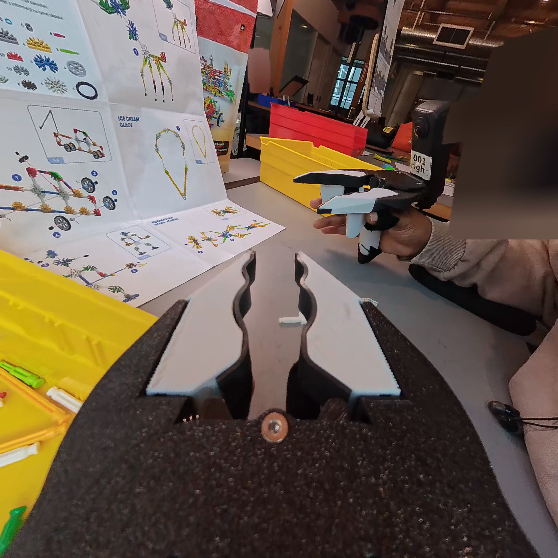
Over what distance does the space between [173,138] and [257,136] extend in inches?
20.49

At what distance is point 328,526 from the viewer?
3.9 centimetres

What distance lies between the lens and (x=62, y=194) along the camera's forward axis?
27.1 cm

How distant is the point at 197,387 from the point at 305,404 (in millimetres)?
154

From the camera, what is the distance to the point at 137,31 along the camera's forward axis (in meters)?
0.29

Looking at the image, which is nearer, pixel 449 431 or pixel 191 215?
pixel 449 431

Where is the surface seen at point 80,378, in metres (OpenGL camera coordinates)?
(-0.123, -0.062, -0.145)

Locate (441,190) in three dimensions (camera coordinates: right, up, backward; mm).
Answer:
(216, 118, -312)

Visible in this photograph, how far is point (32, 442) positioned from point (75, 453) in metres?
0.14

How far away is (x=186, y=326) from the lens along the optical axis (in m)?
0.08

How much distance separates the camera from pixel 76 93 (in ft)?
0.83

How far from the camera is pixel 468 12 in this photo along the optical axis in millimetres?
4532

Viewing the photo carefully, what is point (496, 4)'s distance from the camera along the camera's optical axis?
4.20m

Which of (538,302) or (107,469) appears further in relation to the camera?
(538,302)

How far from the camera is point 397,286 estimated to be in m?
0.37

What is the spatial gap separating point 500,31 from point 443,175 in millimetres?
7395

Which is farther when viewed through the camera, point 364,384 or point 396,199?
point 396,199

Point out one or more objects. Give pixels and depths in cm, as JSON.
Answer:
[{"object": "folded instruction sheet", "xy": [99, 169], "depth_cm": 29.4}, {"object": "sleeve", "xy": [498, 271], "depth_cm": 33.8}, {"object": "grey table", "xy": [407, 326], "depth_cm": 29.8}]
